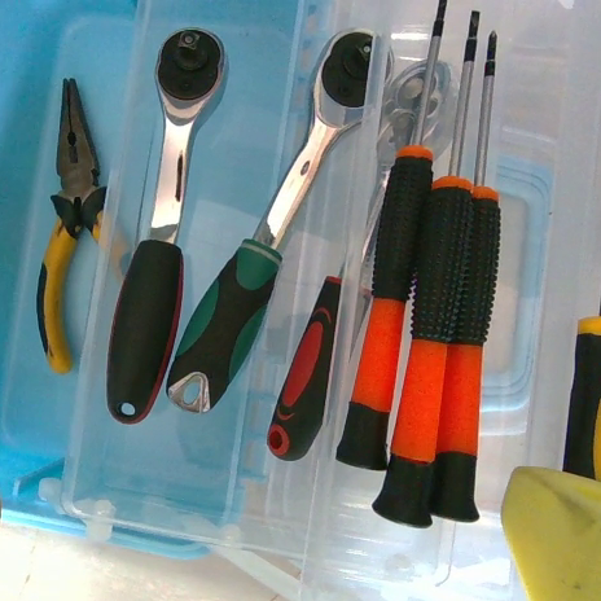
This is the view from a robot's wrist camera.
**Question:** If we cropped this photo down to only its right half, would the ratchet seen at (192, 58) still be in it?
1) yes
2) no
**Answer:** 2

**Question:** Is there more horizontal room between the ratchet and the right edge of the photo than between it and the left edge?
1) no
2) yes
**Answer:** 2

